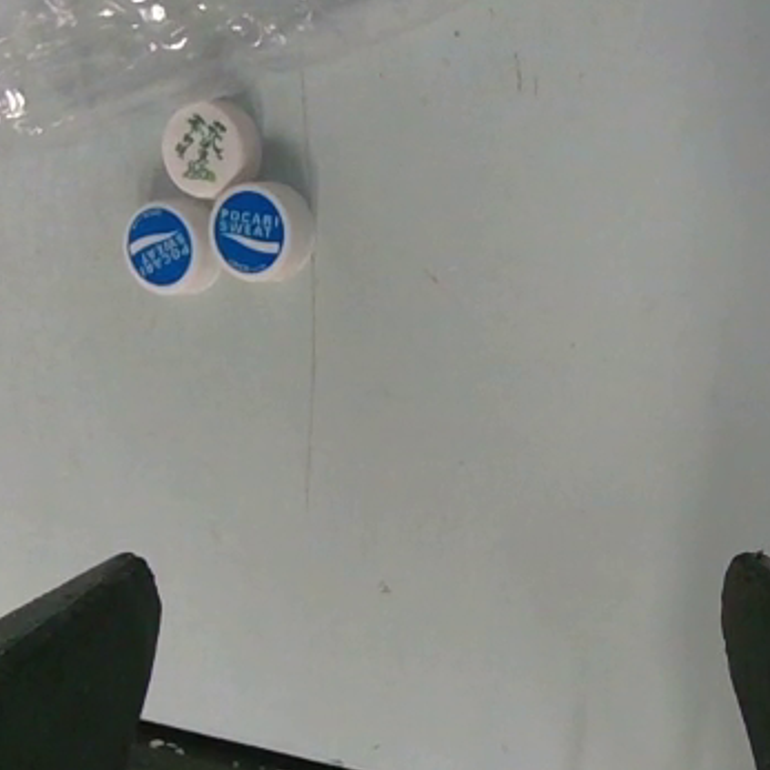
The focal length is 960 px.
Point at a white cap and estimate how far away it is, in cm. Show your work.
Location: (214, 140)
Edges: (166, 170), (254, 123)
Apparent size = √((254 − 166)² + (170 − 123)²) = 100 px
Physical size ≈ 3.2 cm
Distance = focal length × physical size ÷ apparent size = 960 × 3.2 ÷ 100 = 30.7 cm
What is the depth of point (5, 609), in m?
0.38
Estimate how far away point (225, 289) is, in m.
0.31
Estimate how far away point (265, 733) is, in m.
0.35
